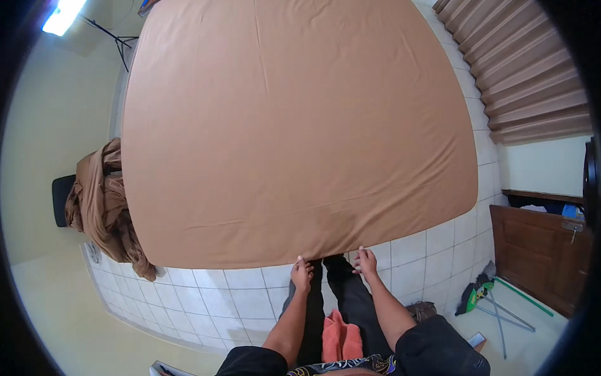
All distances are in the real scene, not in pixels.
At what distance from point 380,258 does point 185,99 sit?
1.489m

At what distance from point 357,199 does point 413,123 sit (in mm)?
369

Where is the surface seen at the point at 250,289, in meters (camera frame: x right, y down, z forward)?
(-0.366, 0.737, 1.261)

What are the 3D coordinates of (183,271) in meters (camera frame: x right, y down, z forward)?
(-0.939, 0.670, 1.263)

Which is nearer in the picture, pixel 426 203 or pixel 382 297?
pixel 382 297

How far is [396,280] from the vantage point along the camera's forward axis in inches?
47.17

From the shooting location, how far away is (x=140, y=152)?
742 mm

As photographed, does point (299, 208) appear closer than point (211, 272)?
Yes

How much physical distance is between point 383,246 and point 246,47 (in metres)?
1.412

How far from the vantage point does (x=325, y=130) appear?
66.4 cm

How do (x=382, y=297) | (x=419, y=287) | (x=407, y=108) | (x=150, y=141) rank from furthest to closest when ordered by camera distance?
1. (x=419, y=287)
2. (x=150, y=141)
3. (x=407, y=108)
4. (x=382, y=297)

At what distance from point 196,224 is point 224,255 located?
177mm

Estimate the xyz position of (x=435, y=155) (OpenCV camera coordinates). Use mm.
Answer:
(534, -129, 631)

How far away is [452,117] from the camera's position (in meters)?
0.611

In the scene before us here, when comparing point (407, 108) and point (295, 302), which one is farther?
point (407, 108)

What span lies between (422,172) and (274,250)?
0.647m

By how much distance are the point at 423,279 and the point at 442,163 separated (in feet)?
3.448

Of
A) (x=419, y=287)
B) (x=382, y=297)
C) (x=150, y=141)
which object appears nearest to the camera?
(x=382, y=297)

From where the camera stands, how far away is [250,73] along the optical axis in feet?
2.187

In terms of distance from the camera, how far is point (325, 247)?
71.8 centimetres

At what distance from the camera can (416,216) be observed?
674 millimetres

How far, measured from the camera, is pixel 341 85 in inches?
25.41

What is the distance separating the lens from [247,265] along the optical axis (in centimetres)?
74.9
